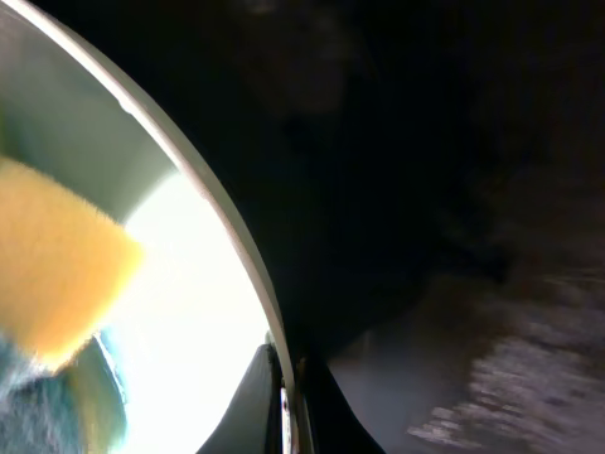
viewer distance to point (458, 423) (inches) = 4.0
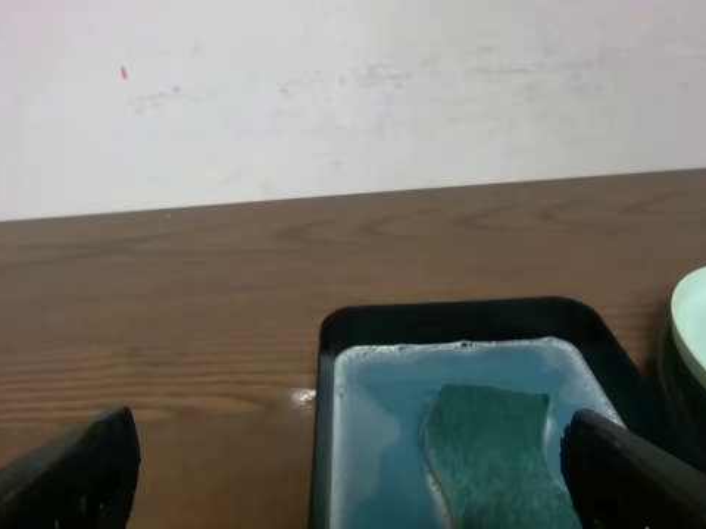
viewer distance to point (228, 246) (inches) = 20.3
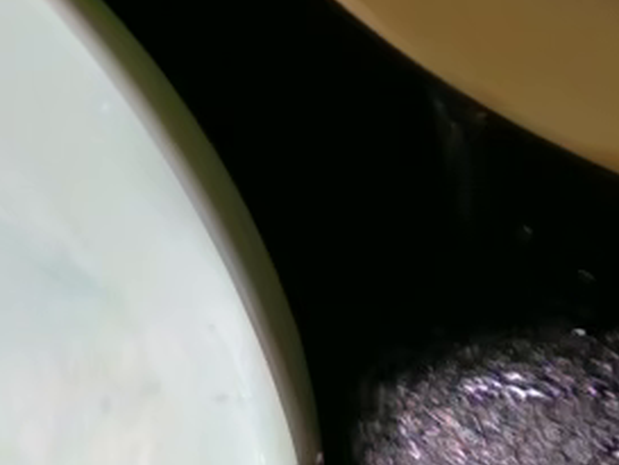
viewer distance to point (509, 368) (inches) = 4.1
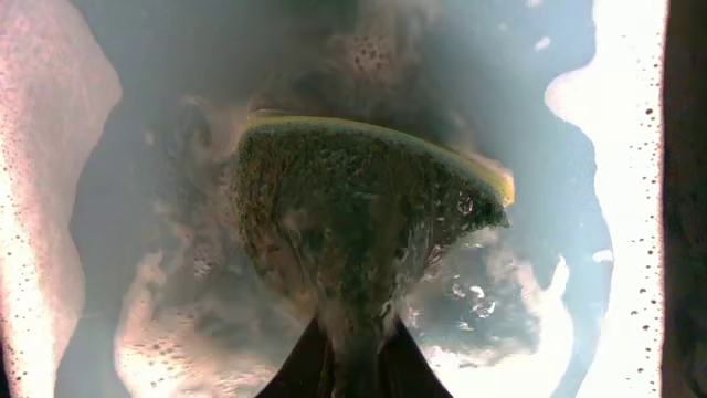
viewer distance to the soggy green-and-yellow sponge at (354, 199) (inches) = 3.3
